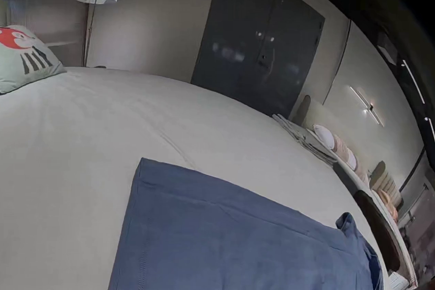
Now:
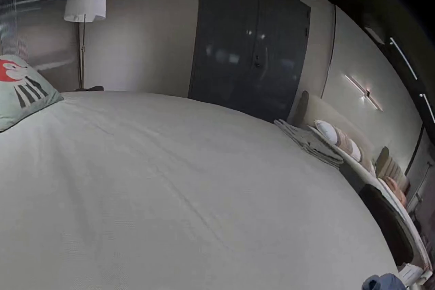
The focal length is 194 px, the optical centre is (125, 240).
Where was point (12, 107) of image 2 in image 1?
[16, 73]
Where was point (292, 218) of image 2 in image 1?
[285, 191]
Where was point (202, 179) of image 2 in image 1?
[199, 143]
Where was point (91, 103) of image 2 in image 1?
[95, 78]
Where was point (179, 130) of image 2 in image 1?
[179, 105]
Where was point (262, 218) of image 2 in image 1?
[256, 183]
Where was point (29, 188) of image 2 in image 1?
[29, 135]
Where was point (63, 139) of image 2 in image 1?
[65, 100]
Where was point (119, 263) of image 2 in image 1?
[116, 196]
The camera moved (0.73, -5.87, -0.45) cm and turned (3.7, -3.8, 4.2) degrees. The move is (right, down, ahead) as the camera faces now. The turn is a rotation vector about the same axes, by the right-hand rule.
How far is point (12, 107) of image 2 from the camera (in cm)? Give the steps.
Match in image 1: (16, 73)
Lens distortion: too large to triangulate
Depth ≈ 50.7 cm
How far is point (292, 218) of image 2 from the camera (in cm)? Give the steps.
Match in image 1: (285, 191)
Lens distortion: too large to triangulate
Depth ≈ 26.7 cm
